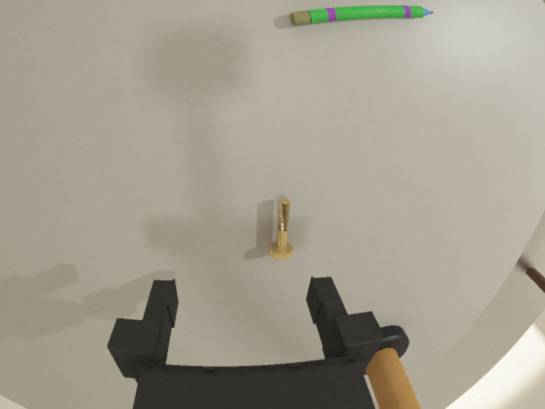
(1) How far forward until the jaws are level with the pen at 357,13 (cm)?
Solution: 6.5 cm
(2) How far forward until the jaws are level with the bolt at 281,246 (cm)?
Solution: 5.9 cm
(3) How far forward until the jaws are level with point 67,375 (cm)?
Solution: 7.4 cm
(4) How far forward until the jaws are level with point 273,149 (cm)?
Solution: 7.4 cm
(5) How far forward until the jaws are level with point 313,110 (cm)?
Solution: 7.4 cm
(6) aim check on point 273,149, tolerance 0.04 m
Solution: No
